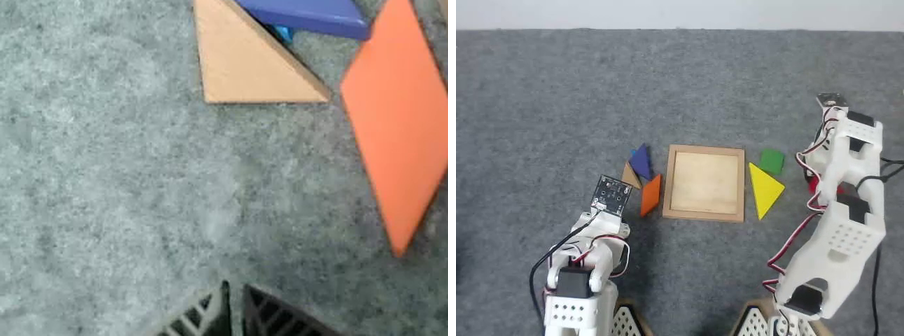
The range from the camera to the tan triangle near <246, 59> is 14.9 cm.
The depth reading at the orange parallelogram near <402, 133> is 13.7 cm.
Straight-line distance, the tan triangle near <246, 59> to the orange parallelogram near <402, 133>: 4.3 cm.
